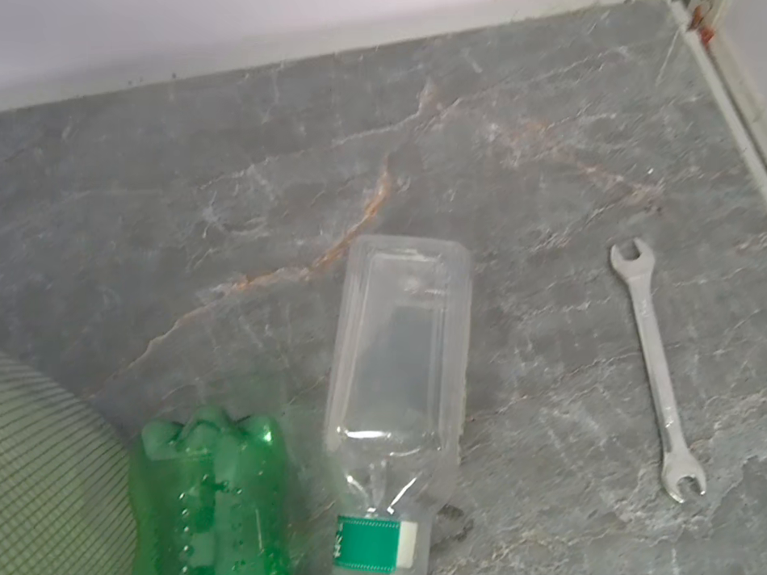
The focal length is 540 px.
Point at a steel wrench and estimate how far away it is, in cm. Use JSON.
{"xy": [659, 373], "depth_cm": 28.4}
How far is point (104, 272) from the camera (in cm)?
31.1
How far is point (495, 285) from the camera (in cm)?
30.7
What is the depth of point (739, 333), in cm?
29.6
